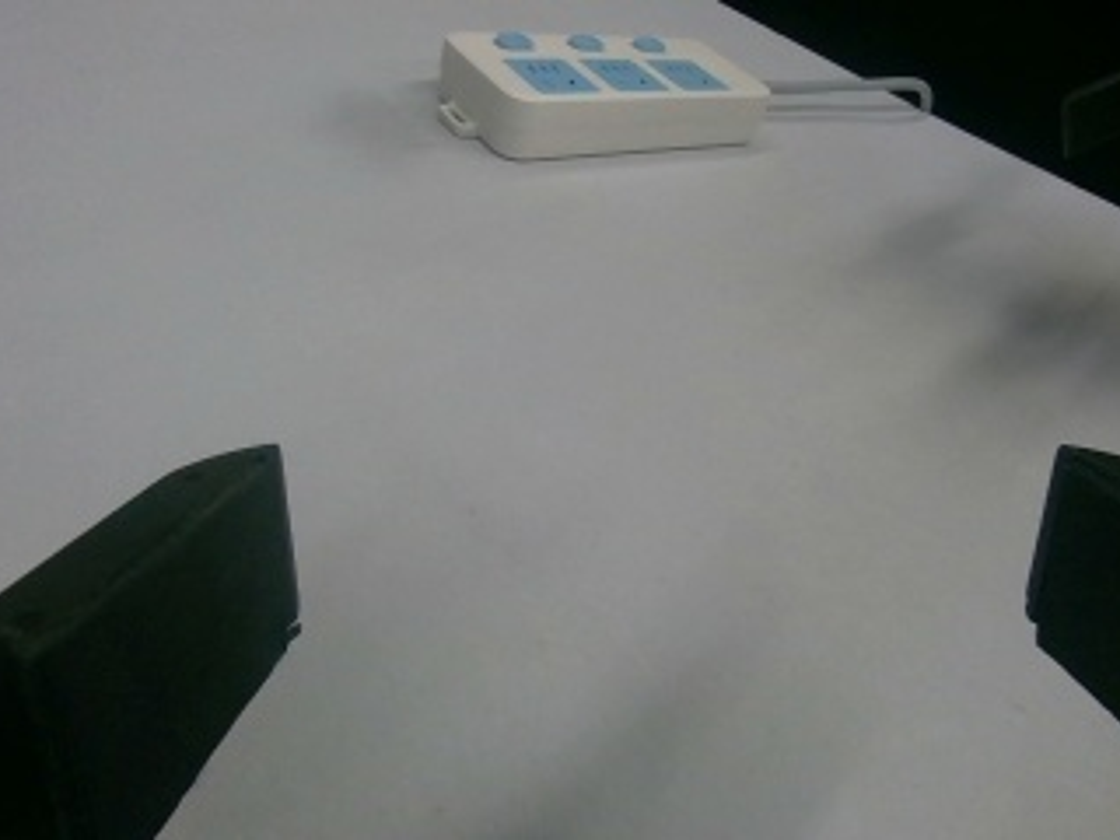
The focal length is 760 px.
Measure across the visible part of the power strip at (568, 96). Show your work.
Physical size ≈ 16.6 cm
Endpoints: (442, 96), (768, 96)
Size in the image = 768 − 442 = 326 px
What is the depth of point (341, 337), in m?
0.229
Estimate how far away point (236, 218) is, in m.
0.256
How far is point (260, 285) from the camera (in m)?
0.236
